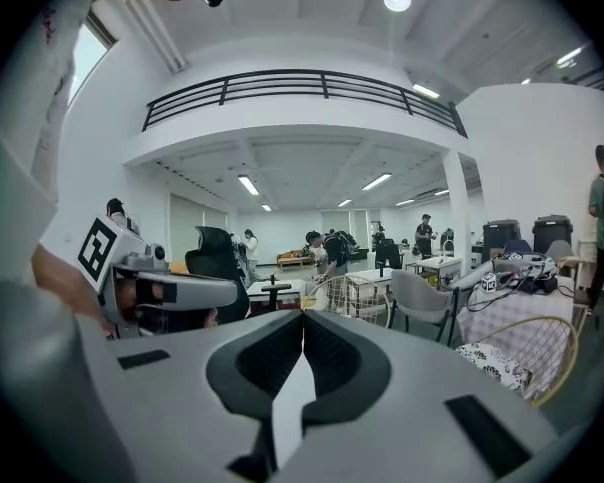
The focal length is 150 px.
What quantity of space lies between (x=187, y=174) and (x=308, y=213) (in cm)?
370.7

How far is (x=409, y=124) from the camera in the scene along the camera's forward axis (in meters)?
1.583

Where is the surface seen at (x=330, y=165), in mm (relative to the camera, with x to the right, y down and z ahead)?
(623, -1677, 3079)

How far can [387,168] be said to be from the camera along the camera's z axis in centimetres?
320.0

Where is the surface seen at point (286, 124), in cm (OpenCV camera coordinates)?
(-18.8, -135.9, 148.8)

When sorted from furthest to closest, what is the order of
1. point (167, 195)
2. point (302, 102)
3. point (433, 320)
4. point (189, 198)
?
1. point (189, 198)
2. point (167, 195)
3. point (302, 102)
4. point (433, 320)

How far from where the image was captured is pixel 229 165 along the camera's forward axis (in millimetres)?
2767

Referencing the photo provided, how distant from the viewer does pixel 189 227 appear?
346.8 centimetres

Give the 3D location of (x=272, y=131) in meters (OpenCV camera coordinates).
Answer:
(-0.368, -1.340, 1.583)

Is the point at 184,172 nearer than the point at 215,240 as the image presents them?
No

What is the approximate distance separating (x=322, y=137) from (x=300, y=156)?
2.272ft

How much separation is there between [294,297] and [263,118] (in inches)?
82.75

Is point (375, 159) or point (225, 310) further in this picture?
point (375, 159)

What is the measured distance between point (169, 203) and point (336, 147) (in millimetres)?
3590

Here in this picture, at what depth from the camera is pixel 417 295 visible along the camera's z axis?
0.789 m

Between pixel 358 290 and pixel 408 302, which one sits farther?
pixel 358 290

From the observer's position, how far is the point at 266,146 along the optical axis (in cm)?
228.8

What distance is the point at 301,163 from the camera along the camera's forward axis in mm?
2995

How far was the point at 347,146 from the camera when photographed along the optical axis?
235.8 cm

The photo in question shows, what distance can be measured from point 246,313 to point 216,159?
2.798m

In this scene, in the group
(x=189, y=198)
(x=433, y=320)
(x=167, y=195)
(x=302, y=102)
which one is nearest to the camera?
(x=433, y=320)

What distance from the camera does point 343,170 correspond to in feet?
10.432

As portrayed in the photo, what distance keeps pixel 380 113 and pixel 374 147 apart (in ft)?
2.801
